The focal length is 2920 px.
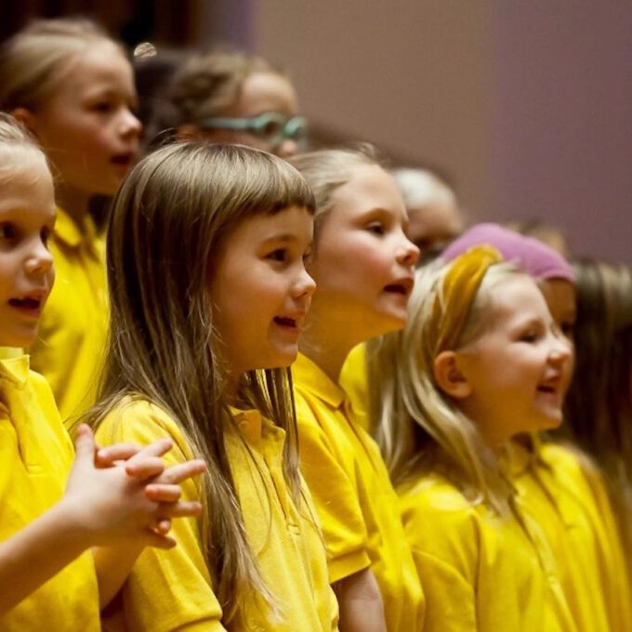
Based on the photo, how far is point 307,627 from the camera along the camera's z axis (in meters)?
3.52

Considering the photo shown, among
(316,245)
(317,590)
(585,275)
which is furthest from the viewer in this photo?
(585,275)

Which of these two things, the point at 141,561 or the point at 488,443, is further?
the point at 488,443

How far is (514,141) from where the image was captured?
428 inches

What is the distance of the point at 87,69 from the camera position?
5.54m

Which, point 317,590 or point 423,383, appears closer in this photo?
point 317,590

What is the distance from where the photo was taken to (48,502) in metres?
3.19

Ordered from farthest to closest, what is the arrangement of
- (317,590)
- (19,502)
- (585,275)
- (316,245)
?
(585,275), (316,245), (317,590), (19,502)

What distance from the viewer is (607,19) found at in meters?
11.0

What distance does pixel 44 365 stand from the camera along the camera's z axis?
15.6ft

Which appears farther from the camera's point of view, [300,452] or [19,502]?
[300,452]

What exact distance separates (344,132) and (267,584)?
6.46 metres

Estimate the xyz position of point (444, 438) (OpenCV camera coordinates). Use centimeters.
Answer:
(21, 20, 484)

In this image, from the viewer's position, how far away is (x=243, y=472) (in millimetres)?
3611

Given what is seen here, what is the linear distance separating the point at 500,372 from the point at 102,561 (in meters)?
1.84

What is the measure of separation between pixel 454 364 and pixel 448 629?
2.03 ft

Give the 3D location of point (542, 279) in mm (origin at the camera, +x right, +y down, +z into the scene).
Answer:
(443, -72, 5719)

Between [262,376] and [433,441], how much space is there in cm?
99

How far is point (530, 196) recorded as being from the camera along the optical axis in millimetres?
10828

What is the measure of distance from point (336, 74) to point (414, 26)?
1.81ft

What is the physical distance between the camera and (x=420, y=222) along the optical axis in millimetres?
6836

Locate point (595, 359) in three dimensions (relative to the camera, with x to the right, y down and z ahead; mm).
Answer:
(593, 92, 6195)

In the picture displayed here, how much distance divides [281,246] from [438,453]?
48.4 inches
